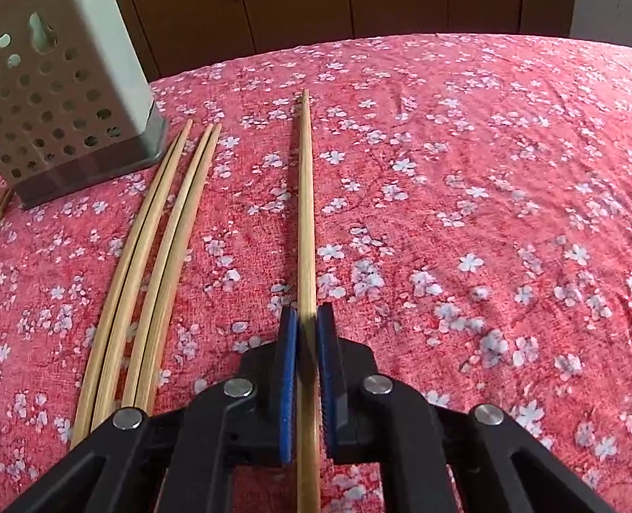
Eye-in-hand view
depth reading for the spot at (135, 155): 20.2 centimetres
depth of the beige perforated utensil holder at (41, 94): 14.6 centimetres
measured depth of the table at (568, 227): 14.2 centimetres
lens-to-spot at (468, 303) distance: 13.0 centimetres
